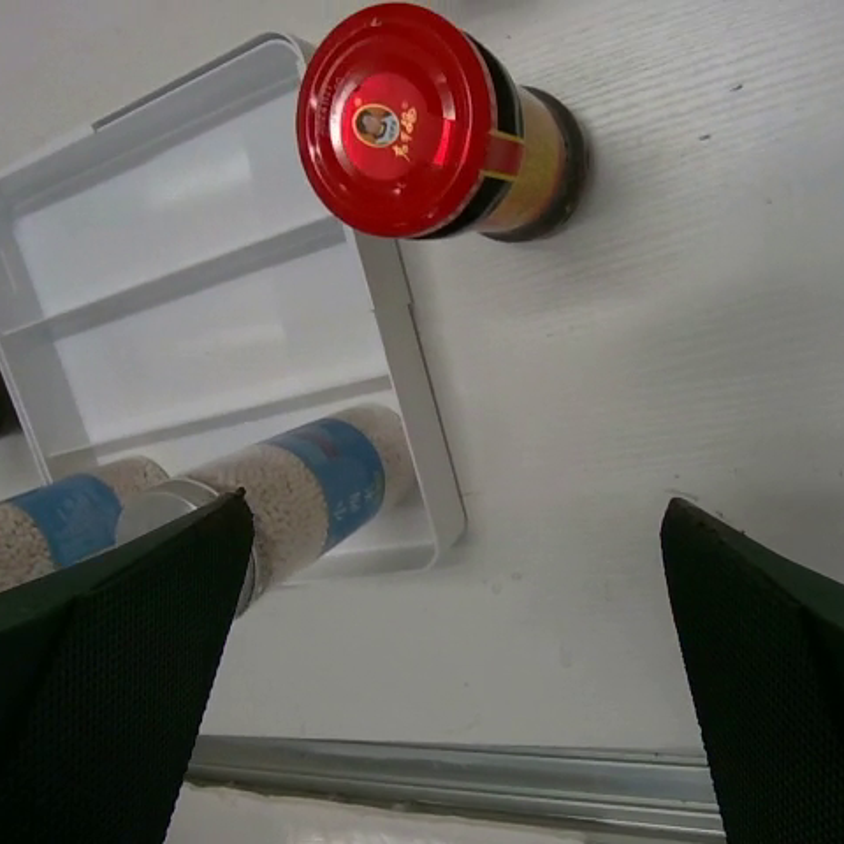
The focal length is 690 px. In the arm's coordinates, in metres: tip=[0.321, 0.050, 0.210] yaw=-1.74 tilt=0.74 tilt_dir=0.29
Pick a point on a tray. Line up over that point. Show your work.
Tray: at (180, 308)
Spot straight below the gripper: (630, 378)
Gap right in the picture: about -0.268 m
Gap up in the picture: about 0.027 m
Picture right, in the arm's axes = (cos(yaw), sin(yaw)) = (cos(-1.74), sin(-1.74)) = (-0.168, -0.986)
Picture up, in the arm's axes = (-sin(yaw), cos(yaw)) = (0.986, -0.168)
Move = gap right * picture right + gap up * picture up = -0.268 * (-0.168, -0.986) + 0.027 * (0.986, -0.168) = (0.072, 0.260) m
Goal = tip + move = (0.321, 0.050) + (0.072, 0.260) = (0.393, 0.310) m
Length of the move = sqrt(0.072^2 + 0.260^2) = 0.270 m
Already lined up (within 0.02 m)? 0.270 >= 0.02, so no
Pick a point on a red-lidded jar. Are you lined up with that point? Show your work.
Red-lidded jar: at (422, 141)
Spot straight below the gripper: (630, 378)
Gap right in the picture: about -0.039 m
Gap up in the picture: about 0.088 m
Picture right, in the arm's axes = (cos(yaw), sin(yaw)) = (cos(-1.74), sin(-1.74)) = (-0.168, -0.986)
Picture up, in the arm's axes = (-sin(yaw), cos(yaw)) = (0.986, -0.168)
Move = gap right * picture right + gap up * picture up = -0.039 * (-0.168, -0.986) + 0.088 * (0.986, -0.168) = (0.093, 0.024) m
Goal = tip + move = (0.321, 0.050) + (0.093, 0.024) = (0.414, 0.074) m
Length of the move = sqrt(0.093^2 + 0.024^2) = 0.096 m
Lined up (within 0.02 m)? 0.096 >= 0.02, so no
